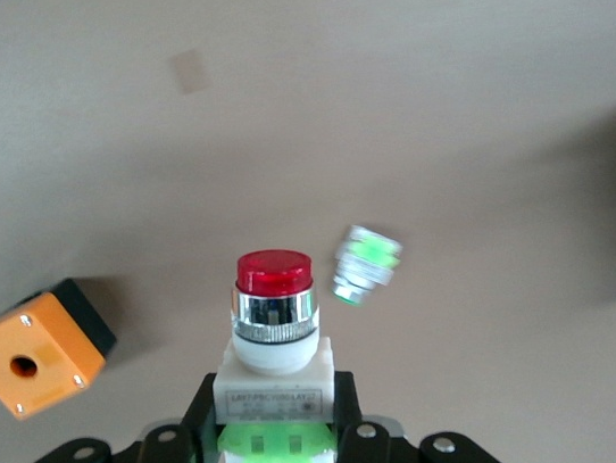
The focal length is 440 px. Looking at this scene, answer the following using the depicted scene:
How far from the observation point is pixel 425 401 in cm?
44.4

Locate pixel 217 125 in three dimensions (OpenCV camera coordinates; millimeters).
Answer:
(-71, -84, 348)

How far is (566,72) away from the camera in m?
0.345

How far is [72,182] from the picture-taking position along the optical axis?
35.8cm

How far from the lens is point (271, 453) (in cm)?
14.3

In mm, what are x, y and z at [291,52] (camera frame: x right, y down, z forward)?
(-12, -135, 333)

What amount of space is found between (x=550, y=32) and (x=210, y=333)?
379mm

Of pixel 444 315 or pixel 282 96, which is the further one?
pixel 444 315

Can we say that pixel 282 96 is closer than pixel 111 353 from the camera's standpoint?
Yes

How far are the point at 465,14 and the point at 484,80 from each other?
5.1 centimetres

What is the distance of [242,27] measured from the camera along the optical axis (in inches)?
12.82

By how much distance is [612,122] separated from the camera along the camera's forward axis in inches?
14.15

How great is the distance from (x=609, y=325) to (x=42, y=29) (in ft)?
1.817

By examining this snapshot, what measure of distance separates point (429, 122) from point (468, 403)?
287mm

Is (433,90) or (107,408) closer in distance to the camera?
(433,90)

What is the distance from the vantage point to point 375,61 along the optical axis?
33.7cm

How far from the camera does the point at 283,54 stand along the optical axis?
33.3cm

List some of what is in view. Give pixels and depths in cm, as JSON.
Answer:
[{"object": "orange-faced box", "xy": [36, 338], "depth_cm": 33.3}, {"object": "red button", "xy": [275, 290], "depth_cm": 13.6}]
